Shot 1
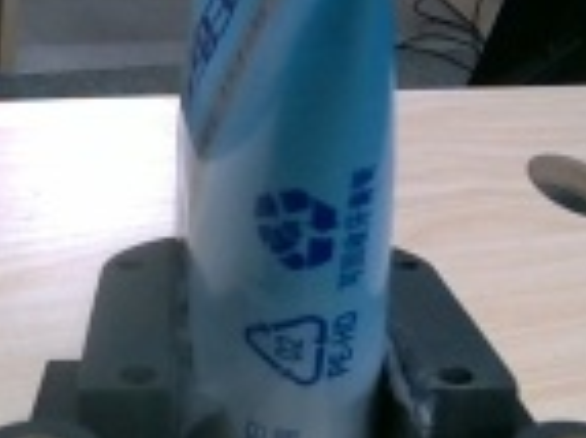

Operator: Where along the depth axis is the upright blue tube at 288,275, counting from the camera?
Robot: 7.6 centimeters
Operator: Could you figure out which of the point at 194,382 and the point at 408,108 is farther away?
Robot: the point at 408,108
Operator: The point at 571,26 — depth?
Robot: 153.6 centimeters
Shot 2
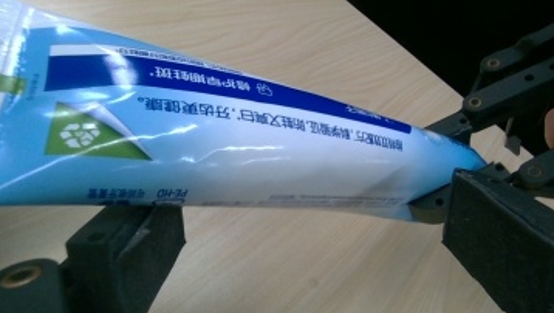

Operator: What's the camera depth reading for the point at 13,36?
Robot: 7.1 centimeters
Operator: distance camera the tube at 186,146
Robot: 7.1 centimeters
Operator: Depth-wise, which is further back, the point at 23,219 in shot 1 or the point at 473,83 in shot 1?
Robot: the point at 473,83 in shot 1
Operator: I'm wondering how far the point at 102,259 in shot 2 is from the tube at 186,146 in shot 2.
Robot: 2.6 centimeters
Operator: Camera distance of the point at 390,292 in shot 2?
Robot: 22.1 centimeters
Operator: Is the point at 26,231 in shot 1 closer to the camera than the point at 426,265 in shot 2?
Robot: no
